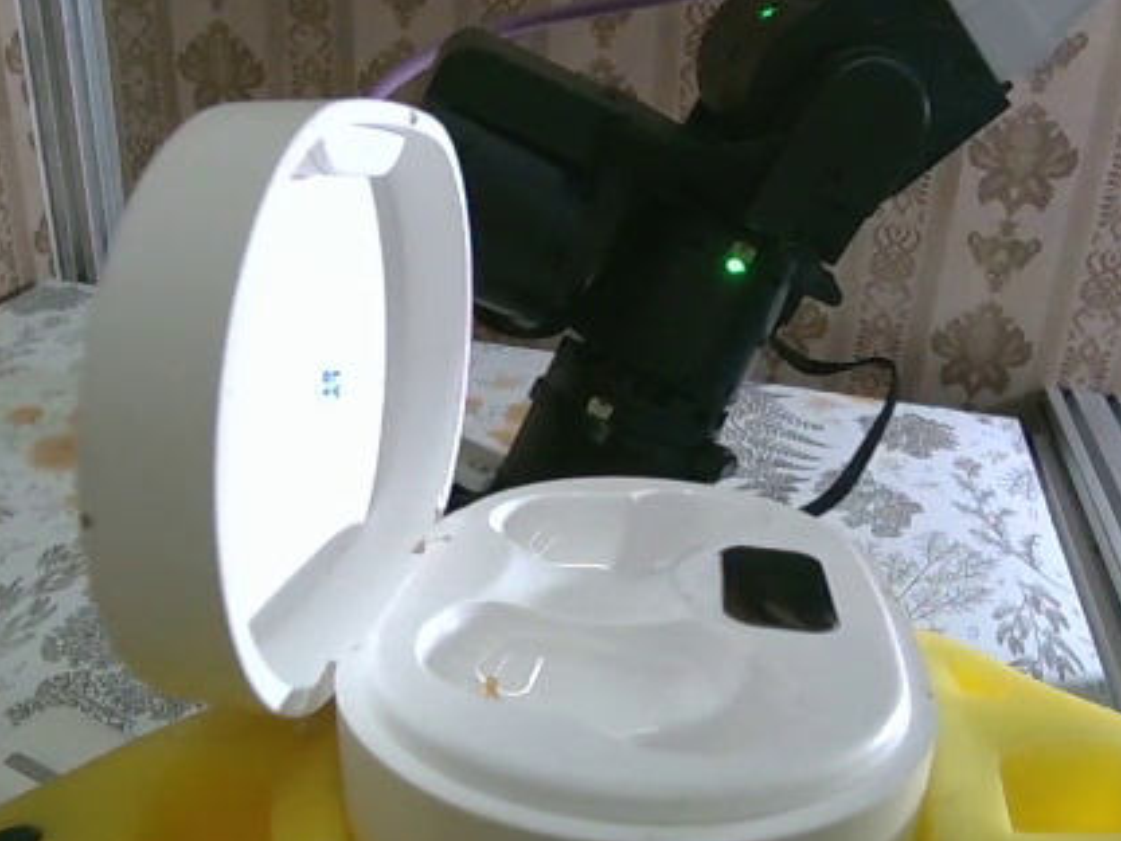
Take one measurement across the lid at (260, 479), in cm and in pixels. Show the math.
Real size ≈ 3.8 cm
Edges: (233, 702), (308, 102)
Size in the image = √((308 − 233)² + (702 − 102)²) = 605 px
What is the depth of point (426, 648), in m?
0.069
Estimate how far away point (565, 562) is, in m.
0.082
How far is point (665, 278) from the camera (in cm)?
30.0
